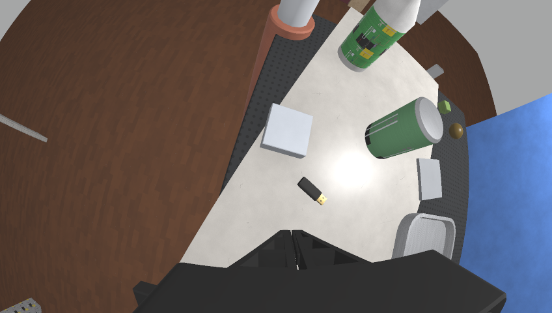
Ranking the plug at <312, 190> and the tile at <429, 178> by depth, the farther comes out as the tile.
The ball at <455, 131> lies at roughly 376 millimeters from the camera.
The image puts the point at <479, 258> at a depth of 344 millimeters.
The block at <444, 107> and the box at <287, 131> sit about 447 millimeters from each other.
